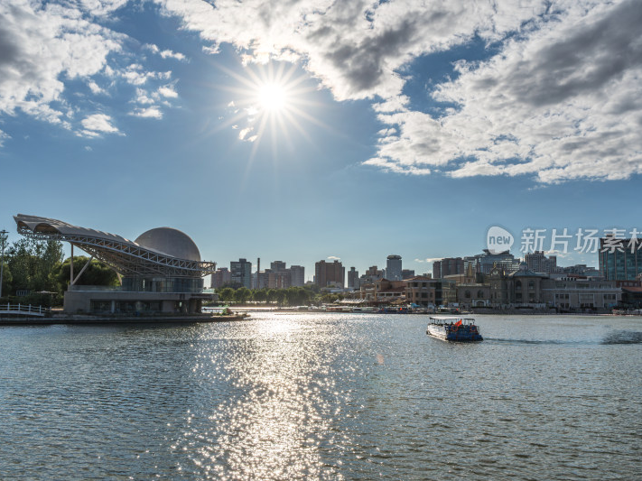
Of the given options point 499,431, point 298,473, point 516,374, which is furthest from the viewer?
point 516,374

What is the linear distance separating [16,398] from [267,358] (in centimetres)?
2632

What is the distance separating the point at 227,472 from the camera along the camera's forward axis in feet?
65.8

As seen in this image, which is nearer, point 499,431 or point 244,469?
point 244,469

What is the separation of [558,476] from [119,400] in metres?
26.1

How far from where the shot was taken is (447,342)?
7354 cm

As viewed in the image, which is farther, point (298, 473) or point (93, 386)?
point (93, 386)

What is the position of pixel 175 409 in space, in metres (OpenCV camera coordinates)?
(-8.95, 10.43, 30.30)

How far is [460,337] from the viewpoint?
75.1 metres

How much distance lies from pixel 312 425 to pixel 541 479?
11883mm

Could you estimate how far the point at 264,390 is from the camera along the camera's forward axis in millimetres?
36595

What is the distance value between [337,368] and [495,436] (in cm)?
2360

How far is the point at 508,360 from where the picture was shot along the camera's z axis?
5225cm

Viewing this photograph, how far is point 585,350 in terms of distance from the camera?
62.0 meters

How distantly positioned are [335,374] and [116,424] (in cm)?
2122

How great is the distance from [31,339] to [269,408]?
5104cm

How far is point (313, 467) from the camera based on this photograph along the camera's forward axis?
2068 centimetres

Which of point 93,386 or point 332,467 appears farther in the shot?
point 93,386

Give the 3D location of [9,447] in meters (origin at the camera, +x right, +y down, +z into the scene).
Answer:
(-14.54, 9.68, 23.05)

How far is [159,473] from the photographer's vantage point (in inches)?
785

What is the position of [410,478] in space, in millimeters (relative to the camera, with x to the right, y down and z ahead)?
(3552, 9487, 19438)

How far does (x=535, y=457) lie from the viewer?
21.7m

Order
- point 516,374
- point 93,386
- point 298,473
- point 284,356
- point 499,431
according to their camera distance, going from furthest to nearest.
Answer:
point 284,356 → point 516,374 → point 93,386 → point 499,431 → point 298,473
